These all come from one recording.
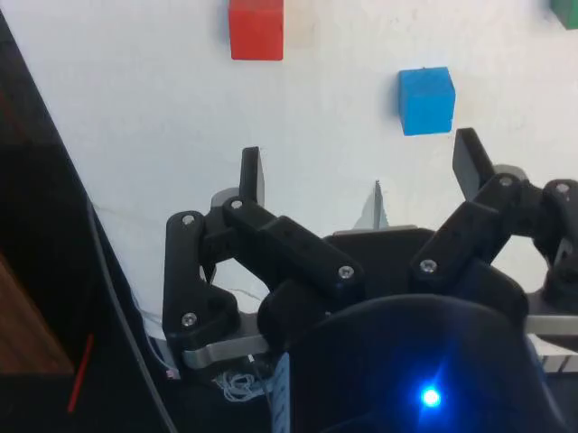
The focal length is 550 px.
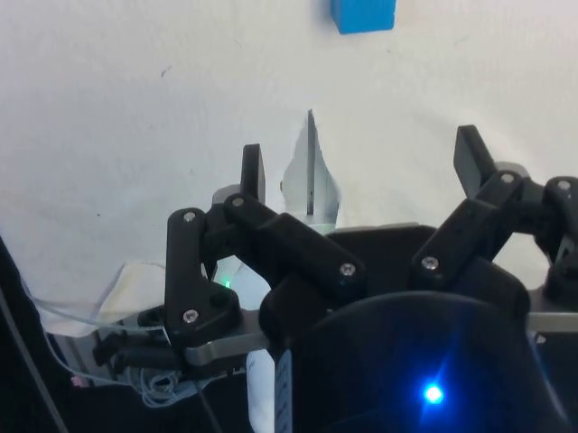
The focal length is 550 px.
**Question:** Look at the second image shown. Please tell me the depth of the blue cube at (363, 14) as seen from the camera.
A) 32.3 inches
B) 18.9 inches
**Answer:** B

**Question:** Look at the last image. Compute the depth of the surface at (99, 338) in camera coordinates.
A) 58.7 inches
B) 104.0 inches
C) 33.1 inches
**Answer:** C

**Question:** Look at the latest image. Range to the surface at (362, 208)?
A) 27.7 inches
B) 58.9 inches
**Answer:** A

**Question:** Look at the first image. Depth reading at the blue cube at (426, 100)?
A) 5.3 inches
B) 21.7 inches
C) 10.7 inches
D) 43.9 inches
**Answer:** B

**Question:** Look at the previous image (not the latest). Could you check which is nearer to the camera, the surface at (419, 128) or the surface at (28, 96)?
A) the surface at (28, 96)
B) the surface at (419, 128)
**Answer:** B

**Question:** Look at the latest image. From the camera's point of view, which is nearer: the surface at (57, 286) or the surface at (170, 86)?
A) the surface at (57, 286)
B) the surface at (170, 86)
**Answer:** B

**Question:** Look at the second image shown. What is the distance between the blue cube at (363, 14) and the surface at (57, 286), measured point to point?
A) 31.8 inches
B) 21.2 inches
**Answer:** B

